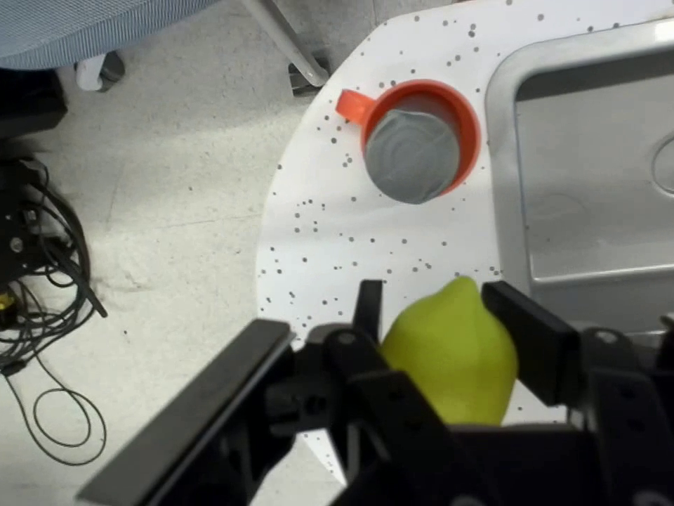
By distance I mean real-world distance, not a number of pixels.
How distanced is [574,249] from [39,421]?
4.199 ft

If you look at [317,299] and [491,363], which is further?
[317,299]

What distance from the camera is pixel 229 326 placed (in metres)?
1.017

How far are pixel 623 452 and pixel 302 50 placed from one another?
709 mm

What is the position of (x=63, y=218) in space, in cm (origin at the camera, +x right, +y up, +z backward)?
(-51.6, 6.6, -99.1)

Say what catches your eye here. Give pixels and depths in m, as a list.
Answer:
- sink (606,210): 0.335 m
- blue-grey seat (65,34): 0.412 m

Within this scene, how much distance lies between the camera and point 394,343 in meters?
0.150

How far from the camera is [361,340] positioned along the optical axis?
124 mm

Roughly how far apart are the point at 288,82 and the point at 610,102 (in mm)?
604

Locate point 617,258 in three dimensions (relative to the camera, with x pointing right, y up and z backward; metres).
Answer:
(0.190, -0.004, -0.343)

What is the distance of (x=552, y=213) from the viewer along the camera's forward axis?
13.39 inches

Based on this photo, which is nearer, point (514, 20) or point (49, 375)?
point (514, 20)

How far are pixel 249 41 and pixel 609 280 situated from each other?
0.687m

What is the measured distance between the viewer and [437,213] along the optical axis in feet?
0.958

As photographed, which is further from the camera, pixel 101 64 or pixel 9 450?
pixel 9 450

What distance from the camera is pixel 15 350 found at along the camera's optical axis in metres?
1.128

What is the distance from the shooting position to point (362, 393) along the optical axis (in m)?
0.097

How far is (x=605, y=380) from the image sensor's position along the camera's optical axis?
0.098 meters
